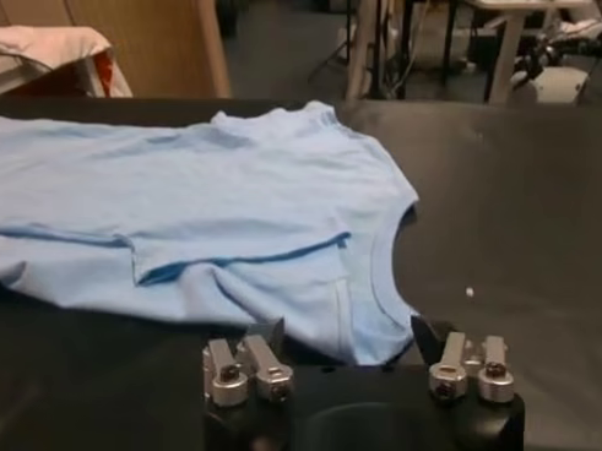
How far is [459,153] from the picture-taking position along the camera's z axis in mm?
449

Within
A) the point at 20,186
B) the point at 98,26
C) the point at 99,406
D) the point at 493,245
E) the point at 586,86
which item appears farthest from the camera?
the point at 586,86

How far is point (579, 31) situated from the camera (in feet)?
5.292

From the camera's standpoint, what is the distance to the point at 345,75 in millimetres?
3410

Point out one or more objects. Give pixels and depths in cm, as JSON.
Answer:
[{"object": "shirt", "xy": [182, 196], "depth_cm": 40.1}]

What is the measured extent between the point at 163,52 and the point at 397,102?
1636mm

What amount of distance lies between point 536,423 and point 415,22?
7.589ft

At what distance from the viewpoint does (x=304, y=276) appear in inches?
11.47

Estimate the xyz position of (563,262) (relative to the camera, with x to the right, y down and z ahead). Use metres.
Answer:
(0.203, 0.029, 0.297)

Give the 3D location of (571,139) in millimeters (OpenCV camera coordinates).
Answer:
(327, -105, 464)

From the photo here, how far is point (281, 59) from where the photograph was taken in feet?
12.650

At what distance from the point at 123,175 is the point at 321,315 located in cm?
29.6

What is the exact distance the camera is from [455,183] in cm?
39.9

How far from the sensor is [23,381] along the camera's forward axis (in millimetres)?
249

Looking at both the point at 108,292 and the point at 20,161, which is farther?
the point at 20,161

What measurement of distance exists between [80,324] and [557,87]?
289.9 centimetres

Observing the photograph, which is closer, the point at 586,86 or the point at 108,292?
the point at 108,292

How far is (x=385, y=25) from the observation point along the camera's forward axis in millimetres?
2250
